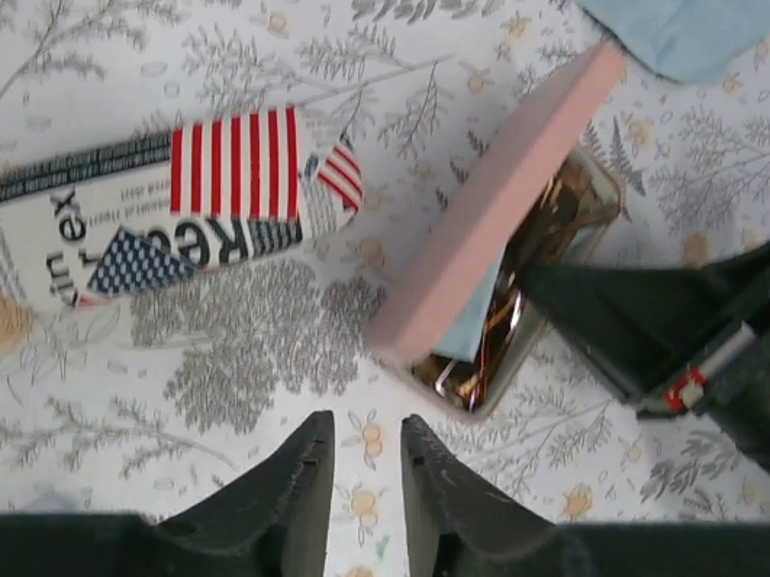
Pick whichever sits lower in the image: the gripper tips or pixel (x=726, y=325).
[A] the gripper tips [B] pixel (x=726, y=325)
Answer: A
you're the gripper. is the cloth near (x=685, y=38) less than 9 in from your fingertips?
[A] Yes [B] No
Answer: B
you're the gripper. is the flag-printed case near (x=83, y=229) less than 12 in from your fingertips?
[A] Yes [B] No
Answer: A
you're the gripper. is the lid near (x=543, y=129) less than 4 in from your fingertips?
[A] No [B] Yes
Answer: A
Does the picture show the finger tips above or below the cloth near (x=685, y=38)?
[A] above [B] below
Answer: B
